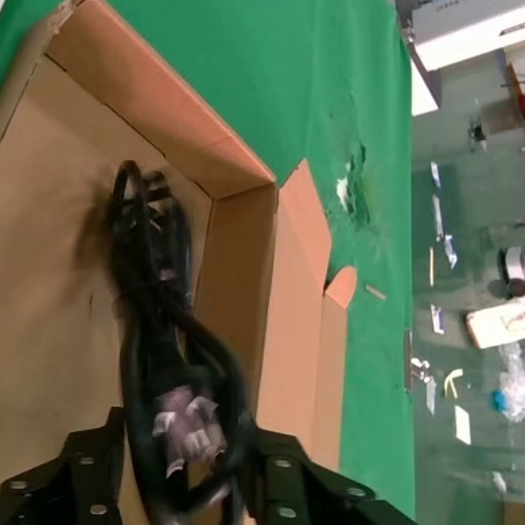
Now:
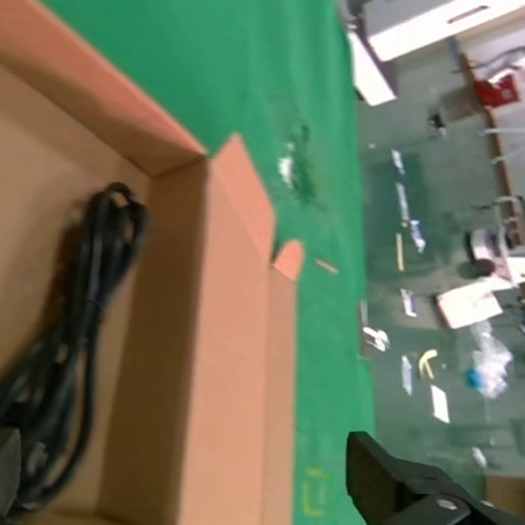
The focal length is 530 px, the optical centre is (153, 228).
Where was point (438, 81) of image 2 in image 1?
[482, 93]
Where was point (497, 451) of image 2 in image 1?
[517, 476]
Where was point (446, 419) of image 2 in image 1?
[467, 440]
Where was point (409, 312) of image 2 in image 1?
[437, 329]
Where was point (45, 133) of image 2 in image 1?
[113, 153]
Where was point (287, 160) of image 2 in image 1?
[344, 182]
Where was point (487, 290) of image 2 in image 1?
[520, 311]
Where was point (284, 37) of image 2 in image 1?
[346, 50]
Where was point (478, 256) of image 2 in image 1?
[512, 275]
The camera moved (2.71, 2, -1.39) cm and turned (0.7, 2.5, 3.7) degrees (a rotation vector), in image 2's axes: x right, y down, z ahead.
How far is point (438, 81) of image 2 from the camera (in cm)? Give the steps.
Same point in image 1: (482, 93)
Lens distortion: small
With the camera's turn undone = (482, 93) rotated by (-0.7, -2.5, -3.7) degrees = (441, 84)
Disparity in x = 441 - 438 = 3 px, too small to triangulate
Depth by eye: about 592.4 cm
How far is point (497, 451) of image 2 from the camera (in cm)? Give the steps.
Same point in image 1: (517, 476)
Lens distortion: too large to triangulate
Depth by eye: about 412.2 cm
